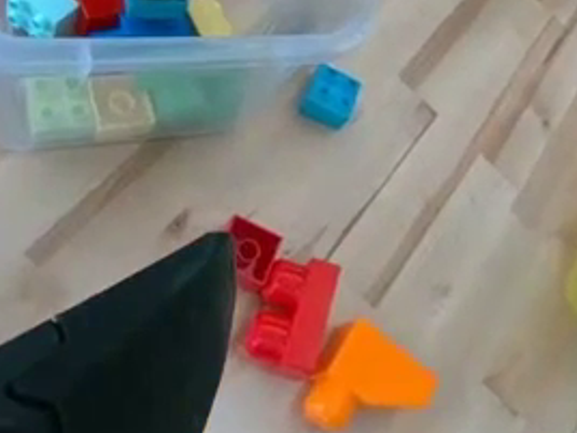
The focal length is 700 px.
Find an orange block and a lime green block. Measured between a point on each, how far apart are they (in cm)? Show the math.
Orange block: pixel (371, 375), depth ≈ 39.5 cm
Lime green block: pixel (61, 117), depth ≈ 38.1 cm
Offset in the image plane ≈ 22.4 cm
Depth offset = 39.5 - 38.1 = 1.4 cm
Straight-line distance = sqrt(offset in the image plane^2 + depth offset^2) = sqrt(22.4^2 + 1.4^2) = 22.4 cm
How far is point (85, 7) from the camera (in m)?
0.397
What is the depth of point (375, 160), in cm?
49.1
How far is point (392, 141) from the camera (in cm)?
50.4
